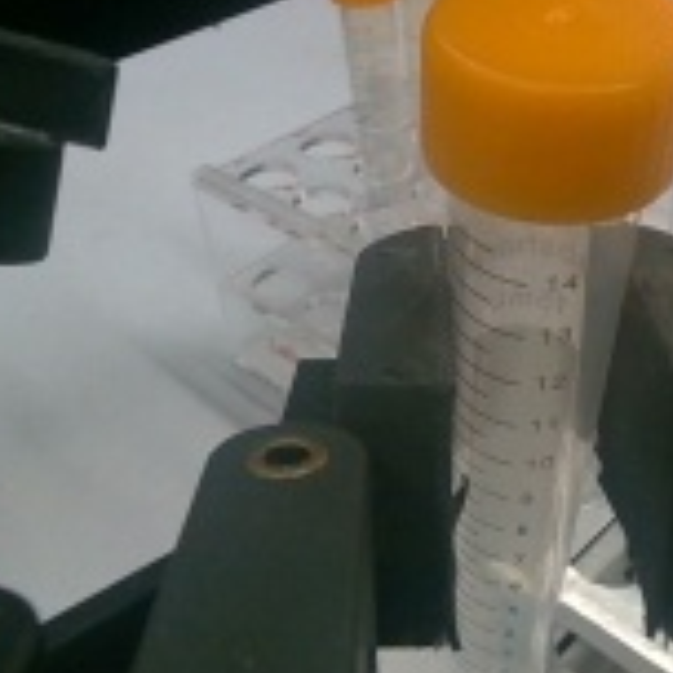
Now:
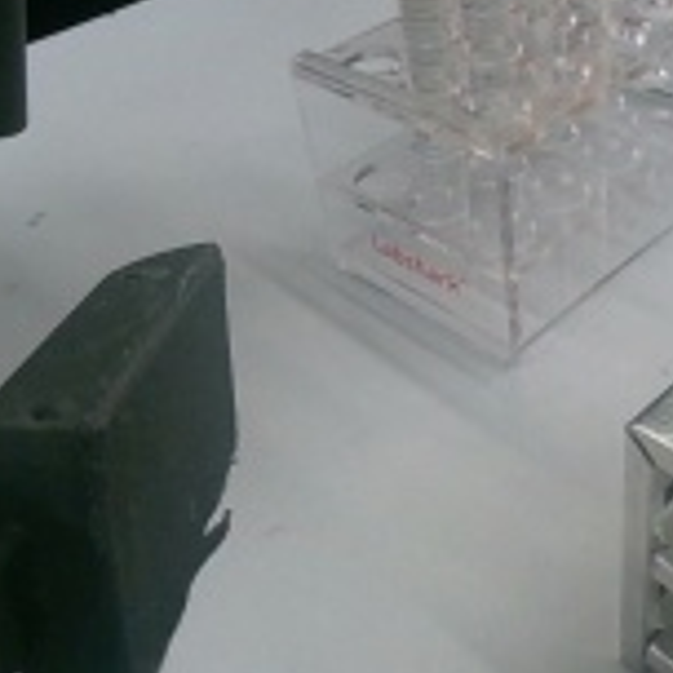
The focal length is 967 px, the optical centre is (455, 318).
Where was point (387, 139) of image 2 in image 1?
[286, 245]
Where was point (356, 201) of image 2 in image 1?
[253, 304]
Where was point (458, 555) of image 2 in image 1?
hidden
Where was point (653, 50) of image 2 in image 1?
hidden
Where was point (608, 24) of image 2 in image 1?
hidden
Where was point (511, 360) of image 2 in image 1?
hidden
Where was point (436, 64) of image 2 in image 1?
[330, 180]
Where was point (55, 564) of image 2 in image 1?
on the gripper
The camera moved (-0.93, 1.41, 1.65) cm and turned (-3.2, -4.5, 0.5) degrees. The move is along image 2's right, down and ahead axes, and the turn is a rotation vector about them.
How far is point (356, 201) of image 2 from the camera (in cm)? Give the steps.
Same point in image 1: (253, 304)
Lens distortion: small
Corrected for the turn = (253, 304) rotated by (3.2, 4.5, -0.5) degrees = (330, 252)
Parallax in y = 252 - 201 = 51 px
Pixels from centre = 252 - 318 = -66 px
Depth = (focal length * move down - pixels from centre * move ahead) / parallax = (967 * 1.41 - (-66) * 1.65) / 51 = (1363.47 - (-108.9)) / 51 = 1472.37 / 51 = 28.9 cm
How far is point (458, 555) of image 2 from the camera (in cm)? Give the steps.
Same point in image 1: hidden, so can't triangulate
Estimated depth: about 22.7 cm
